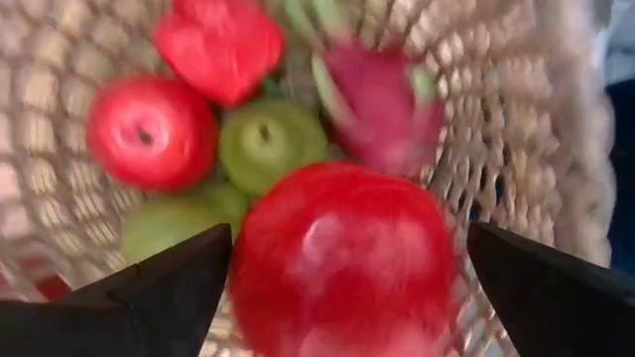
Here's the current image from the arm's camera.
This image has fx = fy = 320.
Question: The green pear at (x=268, y=144): offset from the fingertips, in the hand frame?
1: 1.7 inches left, 0.4 inches up and 3.7 inches forward
2: 1.7 inches right, 0.4 inches up and 3.7 inches forward
Answer: 1

Question: Quick one: fingertip distance to the red apple at (x=341, y=263)?
1: 0.4 inches
2: 1.9 inches
3: 0.9 inches
Answer: 3

